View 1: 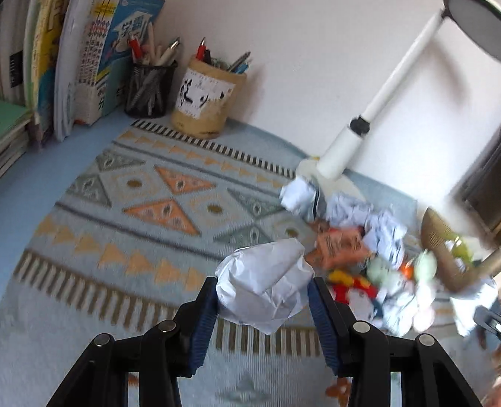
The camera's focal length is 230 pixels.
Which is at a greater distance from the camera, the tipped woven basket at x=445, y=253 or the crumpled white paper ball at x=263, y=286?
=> The tipped woven basket
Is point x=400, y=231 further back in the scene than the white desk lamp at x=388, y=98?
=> Nope
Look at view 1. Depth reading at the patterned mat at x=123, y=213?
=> 20.5 centimeters
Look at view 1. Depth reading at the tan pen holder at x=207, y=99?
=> 31.2 centimeters
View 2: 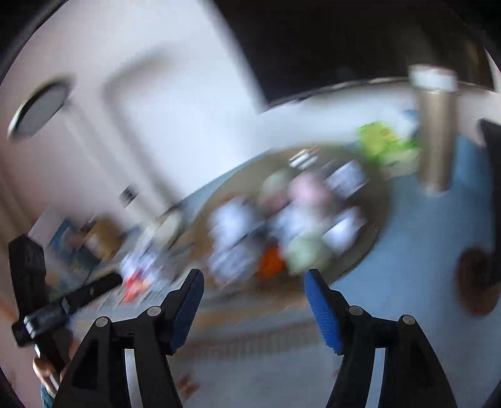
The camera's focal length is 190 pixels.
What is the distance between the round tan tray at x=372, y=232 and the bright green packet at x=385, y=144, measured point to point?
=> 16.4 centimeters
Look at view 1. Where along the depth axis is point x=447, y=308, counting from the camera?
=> 30.8 centimeters
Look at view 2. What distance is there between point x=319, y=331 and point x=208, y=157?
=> 40.7 centimeters
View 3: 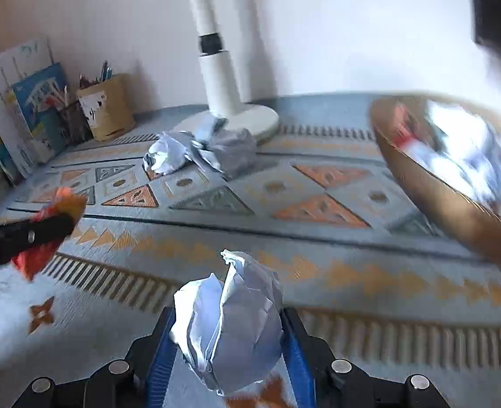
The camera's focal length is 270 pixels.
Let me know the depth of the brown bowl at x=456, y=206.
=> 12.4 centimeters
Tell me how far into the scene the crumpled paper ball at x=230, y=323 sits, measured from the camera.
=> 8.9 centimeters
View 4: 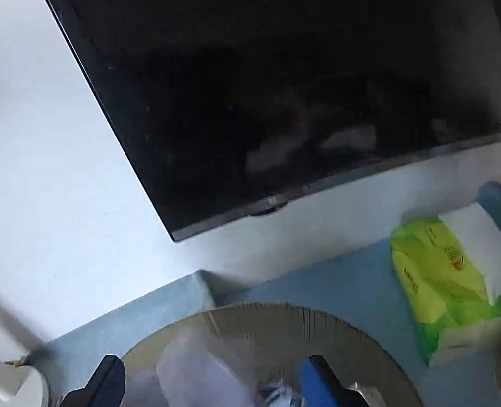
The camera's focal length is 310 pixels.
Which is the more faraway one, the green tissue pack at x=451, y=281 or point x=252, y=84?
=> The green tissue pack at x=451, y=281
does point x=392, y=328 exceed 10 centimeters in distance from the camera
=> Yep
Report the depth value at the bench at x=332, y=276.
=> 32.9 centimeters
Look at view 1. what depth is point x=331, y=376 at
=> 15.8 centimeters
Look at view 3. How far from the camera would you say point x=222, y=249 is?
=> 20.5 centimeters
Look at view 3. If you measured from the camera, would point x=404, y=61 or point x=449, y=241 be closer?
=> Point x=449, y=241
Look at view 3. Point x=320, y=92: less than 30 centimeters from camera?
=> Nope
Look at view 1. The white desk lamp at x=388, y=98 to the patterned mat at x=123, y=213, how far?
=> 41.4 centimeters
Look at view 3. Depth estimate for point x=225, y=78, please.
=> 36.1 centimeters
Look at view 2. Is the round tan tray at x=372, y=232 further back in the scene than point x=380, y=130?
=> Nope
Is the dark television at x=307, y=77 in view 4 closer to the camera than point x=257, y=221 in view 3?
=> Yep
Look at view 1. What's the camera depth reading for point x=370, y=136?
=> 42.9 centimeters
